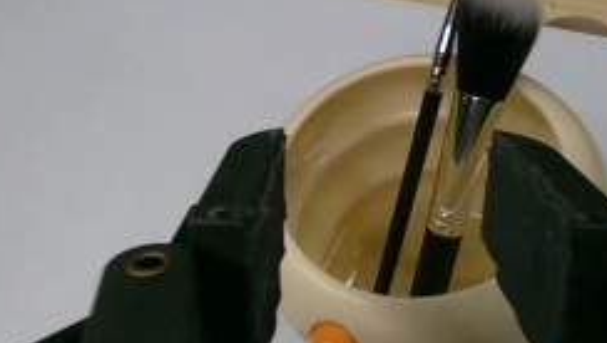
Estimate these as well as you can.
Tell me how far into the scene pixel column 58, row 195 sits, measured from the camera. Give it in centimeters. Say it as you would aloud. Answer: Thirty-two centimetres
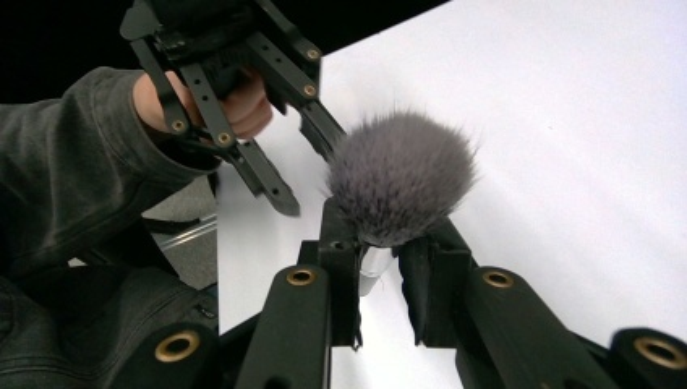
Tell me how far into the scene pixel column 467, row 172 sits, measured from the camera. Give it in centimeters. Say it as you would aloud. Answer: Eight centimetres
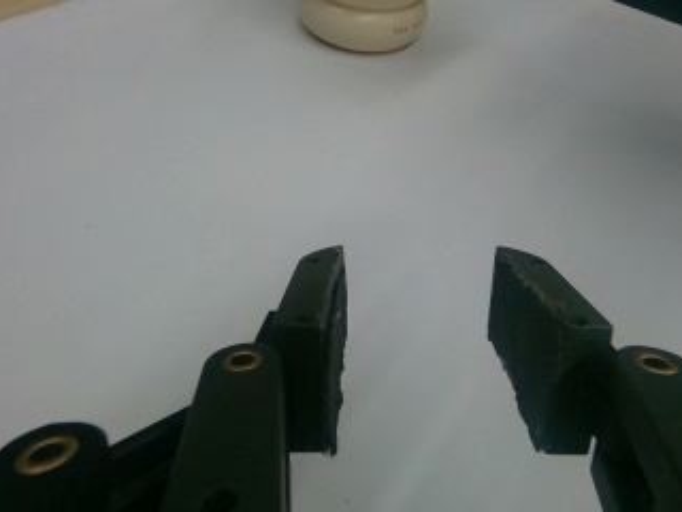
Tell me how far into the scene pixel column 222, row 404 sits, measured from the camera. Give it in centimeters. Say it as you would aloud. Answer: Six centimetres
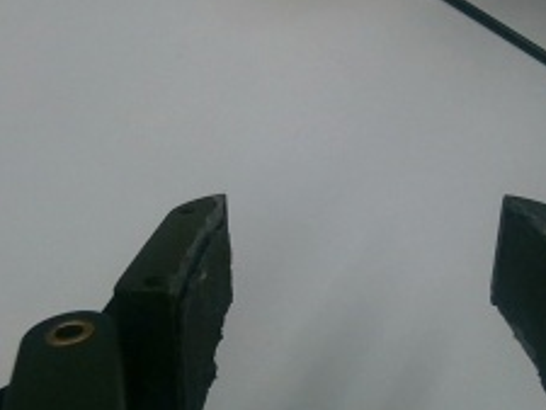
Tell me how far into the scene pixel column 360, row 399 sits, measured from the camera. Give it in centimeters. Say it as you would aloud. Answer: Eighteen centimetres
